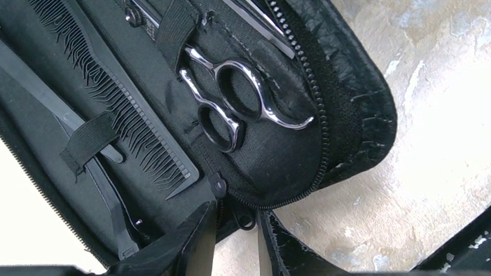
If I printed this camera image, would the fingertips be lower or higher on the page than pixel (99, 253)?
Higher
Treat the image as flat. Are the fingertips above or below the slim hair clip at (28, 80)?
Below
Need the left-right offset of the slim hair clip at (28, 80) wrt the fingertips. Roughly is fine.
Left: 11 cm
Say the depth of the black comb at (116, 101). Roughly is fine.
16 cm
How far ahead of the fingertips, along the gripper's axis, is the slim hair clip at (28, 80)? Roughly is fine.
6 cm
